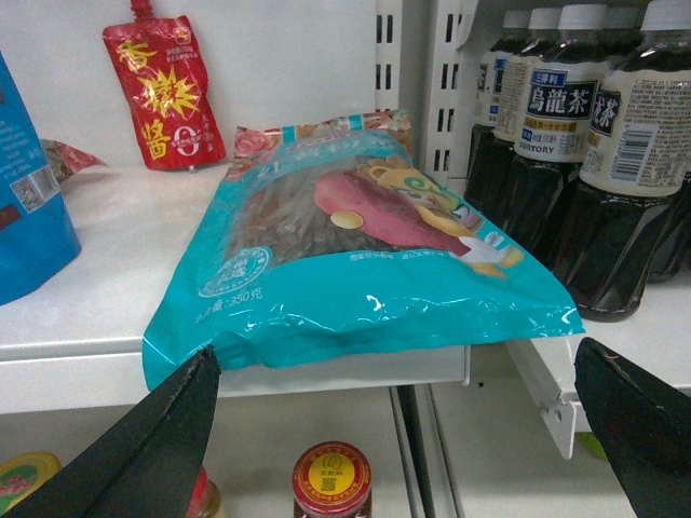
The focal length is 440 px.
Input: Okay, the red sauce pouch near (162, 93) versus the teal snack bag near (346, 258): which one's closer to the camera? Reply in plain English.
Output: The teal snack bag, it seems.
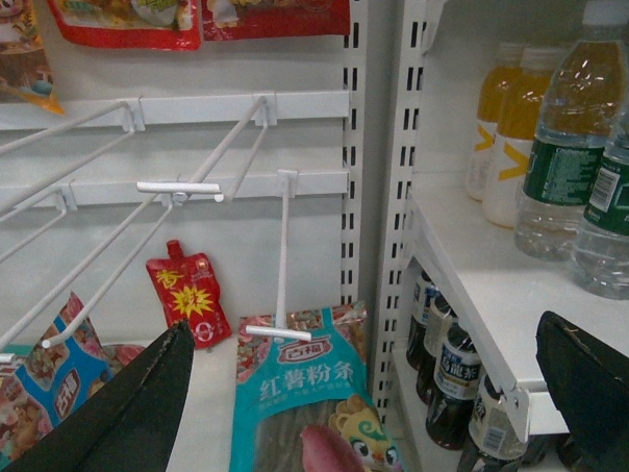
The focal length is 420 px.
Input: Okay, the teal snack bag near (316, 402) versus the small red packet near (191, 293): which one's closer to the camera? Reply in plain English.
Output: The teal snack bag, it seems.
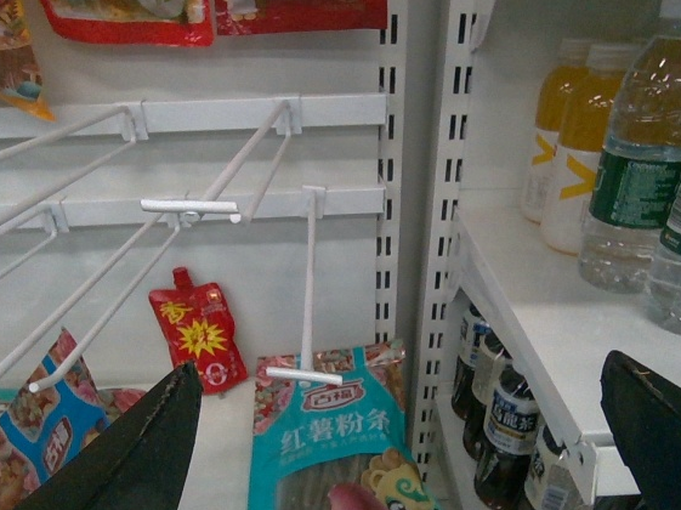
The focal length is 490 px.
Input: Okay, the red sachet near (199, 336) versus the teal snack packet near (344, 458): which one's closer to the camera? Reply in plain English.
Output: The teal snack packet, it seems.
